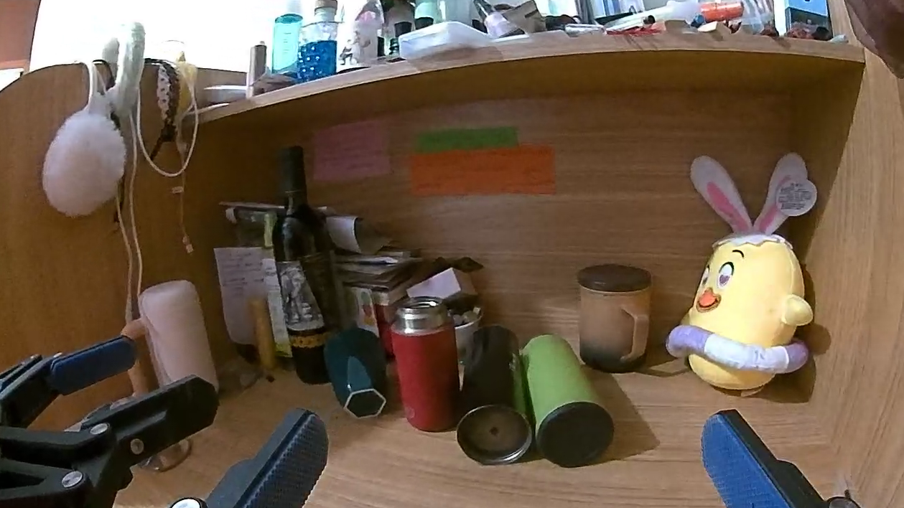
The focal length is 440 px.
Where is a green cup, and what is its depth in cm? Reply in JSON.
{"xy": [571, 424], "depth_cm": 35.8}
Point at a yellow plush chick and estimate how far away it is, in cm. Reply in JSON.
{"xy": [751, 291], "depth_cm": 41.1}
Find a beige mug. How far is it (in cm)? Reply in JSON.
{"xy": [612, 291], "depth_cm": 50.5}
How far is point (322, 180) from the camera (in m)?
0.665
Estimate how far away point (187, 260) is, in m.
0.496
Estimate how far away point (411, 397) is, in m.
0.422
